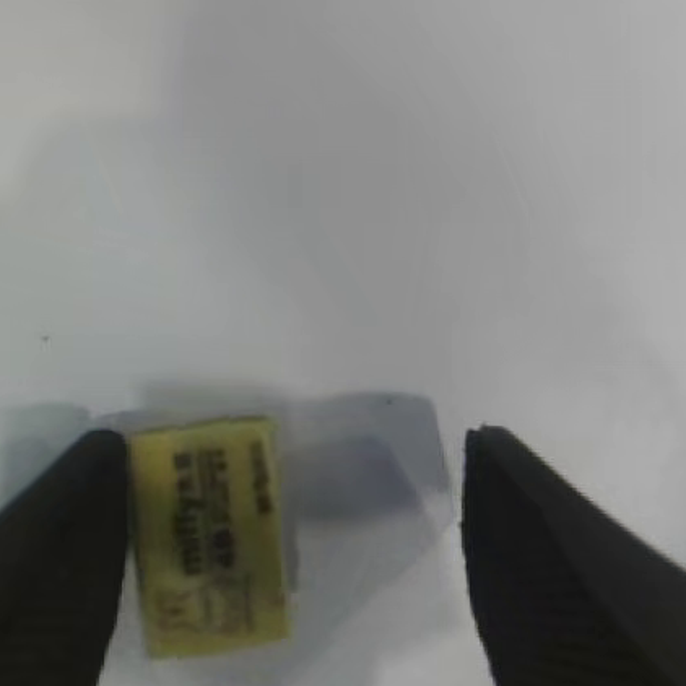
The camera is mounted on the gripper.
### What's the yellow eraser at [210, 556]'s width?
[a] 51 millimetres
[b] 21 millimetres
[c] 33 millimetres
b

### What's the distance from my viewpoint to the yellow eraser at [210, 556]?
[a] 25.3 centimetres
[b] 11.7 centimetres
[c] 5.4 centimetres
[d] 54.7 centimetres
b

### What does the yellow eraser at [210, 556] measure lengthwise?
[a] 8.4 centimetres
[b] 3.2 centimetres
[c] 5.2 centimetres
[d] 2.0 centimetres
b

